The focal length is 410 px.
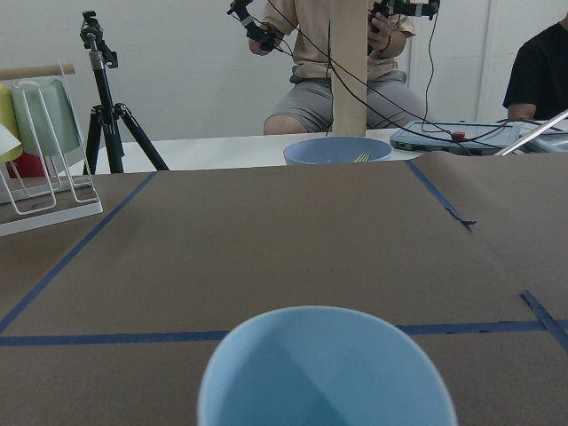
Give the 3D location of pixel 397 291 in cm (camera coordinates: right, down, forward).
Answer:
(9.1, 6.1, 33.2)

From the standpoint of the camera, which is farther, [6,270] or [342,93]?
[342,93]

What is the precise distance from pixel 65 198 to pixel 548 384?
573mm

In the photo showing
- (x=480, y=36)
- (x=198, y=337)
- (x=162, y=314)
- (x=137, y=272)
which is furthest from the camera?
(x=480, y=36)

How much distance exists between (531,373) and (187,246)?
311 mm

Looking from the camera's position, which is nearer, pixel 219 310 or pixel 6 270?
pixel 219 310

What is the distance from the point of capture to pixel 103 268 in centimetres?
39.2

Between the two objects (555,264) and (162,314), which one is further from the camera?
(555,264)

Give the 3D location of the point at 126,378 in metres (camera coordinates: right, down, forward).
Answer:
(-0.101, 0.104, 0.263)

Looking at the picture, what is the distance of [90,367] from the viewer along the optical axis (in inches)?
10.76

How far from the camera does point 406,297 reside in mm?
324

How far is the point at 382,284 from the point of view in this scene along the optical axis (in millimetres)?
343

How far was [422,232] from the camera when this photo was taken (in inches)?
16.66

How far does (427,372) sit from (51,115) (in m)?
0.508

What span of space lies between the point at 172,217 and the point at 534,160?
20.76 inches

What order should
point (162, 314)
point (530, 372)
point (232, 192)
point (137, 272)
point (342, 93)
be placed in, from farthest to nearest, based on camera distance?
point (342, 93) → point (232, 192) → point (137, 272) → point (162, 314) → point (530, 372)

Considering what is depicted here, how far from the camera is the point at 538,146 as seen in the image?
37.59 inches

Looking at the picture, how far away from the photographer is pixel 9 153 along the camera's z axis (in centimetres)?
49.7

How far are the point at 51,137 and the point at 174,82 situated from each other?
2063 mm

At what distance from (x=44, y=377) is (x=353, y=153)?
671 mm

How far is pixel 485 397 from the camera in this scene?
0.234 metres

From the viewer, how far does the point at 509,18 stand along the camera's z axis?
229.2 centimetres

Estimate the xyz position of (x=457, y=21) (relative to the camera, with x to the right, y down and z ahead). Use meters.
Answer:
(0.966, -1.082, 2.299)
